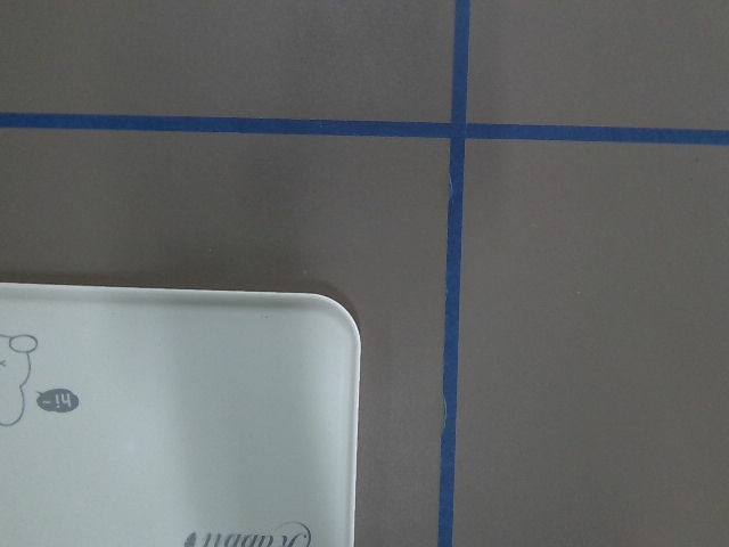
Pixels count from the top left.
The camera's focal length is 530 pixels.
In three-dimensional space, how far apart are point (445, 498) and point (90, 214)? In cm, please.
31.0 centimetres
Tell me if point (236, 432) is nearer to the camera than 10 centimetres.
no
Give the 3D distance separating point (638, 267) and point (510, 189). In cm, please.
10.2 centimetres
